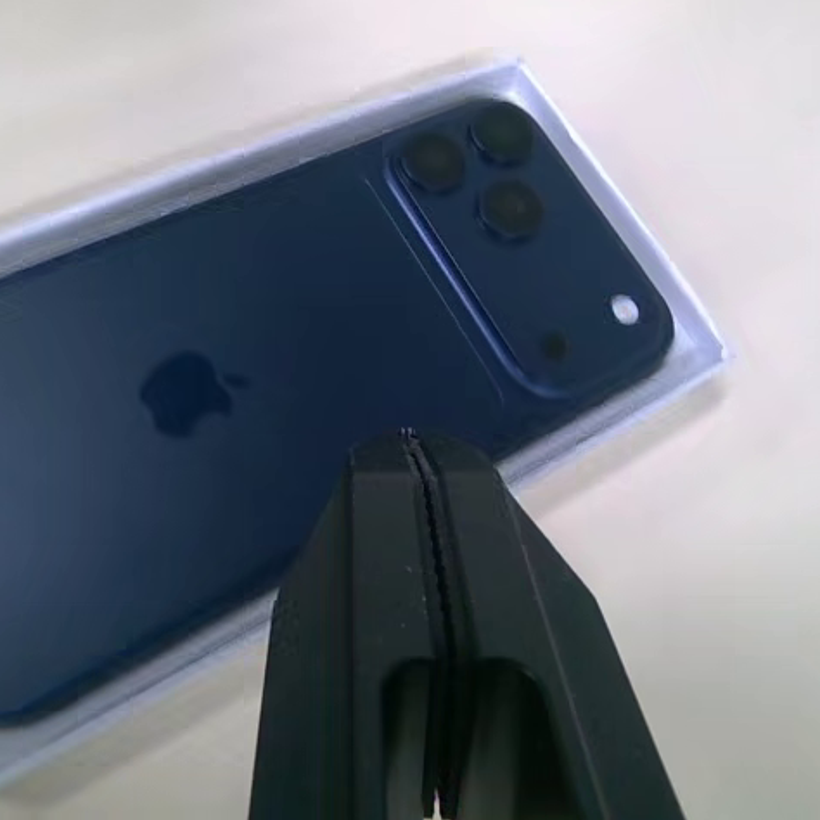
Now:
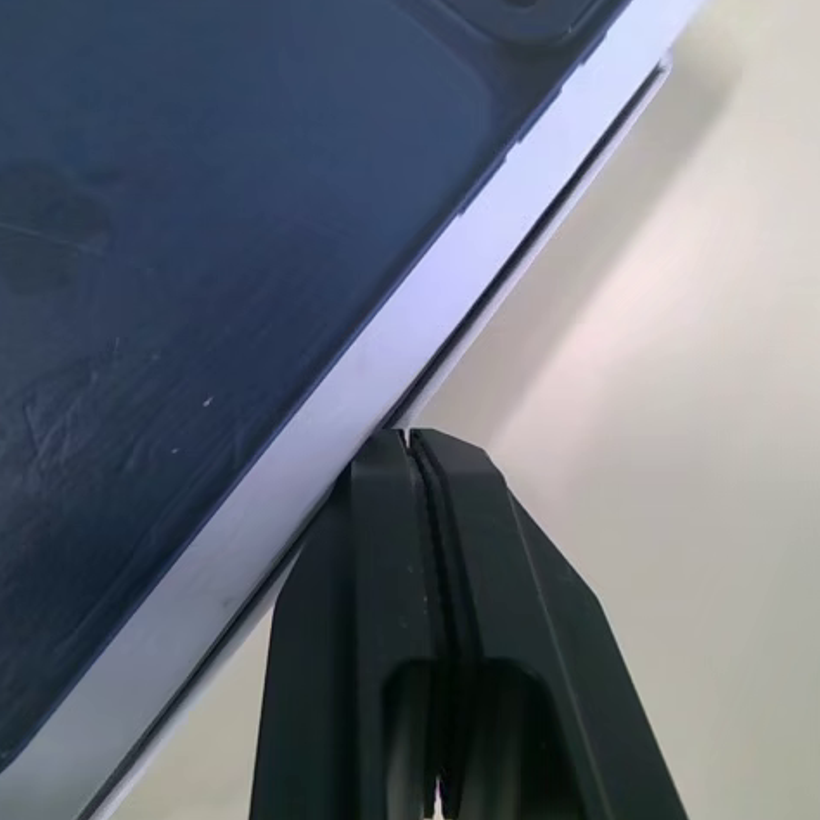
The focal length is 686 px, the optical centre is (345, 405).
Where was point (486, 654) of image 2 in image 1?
on the gripper
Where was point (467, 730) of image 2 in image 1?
on the gripper
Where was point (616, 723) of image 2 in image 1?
on the gripper
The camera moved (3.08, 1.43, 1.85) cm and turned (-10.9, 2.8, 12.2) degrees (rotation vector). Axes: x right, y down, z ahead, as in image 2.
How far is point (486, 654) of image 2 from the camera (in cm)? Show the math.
In image 1: it moves with the camera, so can't triangulate
Estimated depth ≈ 5.8 cm
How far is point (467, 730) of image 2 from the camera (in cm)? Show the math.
In image 1: it moves with the camera, so can't triangulate
Estimated depth ≈ 6.2 cm
